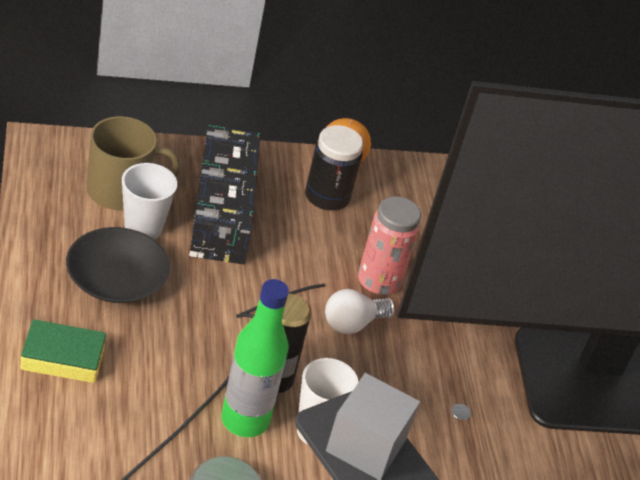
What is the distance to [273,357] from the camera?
1.59 m

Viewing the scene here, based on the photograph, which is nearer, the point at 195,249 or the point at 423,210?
the point at 195,249

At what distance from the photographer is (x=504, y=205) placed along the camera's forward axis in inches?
63.15

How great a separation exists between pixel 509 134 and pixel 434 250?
0.19 meters

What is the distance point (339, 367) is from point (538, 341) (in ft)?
1.11

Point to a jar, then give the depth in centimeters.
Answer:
[389,245], 182.3 centimeters

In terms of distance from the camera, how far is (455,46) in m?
3.76

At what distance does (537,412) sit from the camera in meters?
1.78

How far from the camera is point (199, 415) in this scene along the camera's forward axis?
1693 millimetres

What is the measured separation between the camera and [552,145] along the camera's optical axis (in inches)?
60.75

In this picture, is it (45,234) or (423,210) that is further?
(423,210)

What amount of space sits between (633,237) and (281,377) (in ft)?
1.50

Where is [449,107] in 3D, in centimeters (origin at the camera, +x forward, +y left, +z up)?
(356.7, -33.1, 33.8)

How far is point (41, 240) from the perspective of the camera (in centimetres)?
185.2

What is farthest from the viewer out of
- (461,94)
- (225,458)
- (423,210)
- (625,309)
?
(461,94)

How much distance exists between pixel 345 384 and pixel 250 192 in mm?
350

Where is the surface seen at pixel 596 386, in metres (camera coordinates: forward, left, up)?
(1.832, -0.363, -0.192)

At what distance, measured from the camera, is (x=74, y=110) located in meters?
3.30
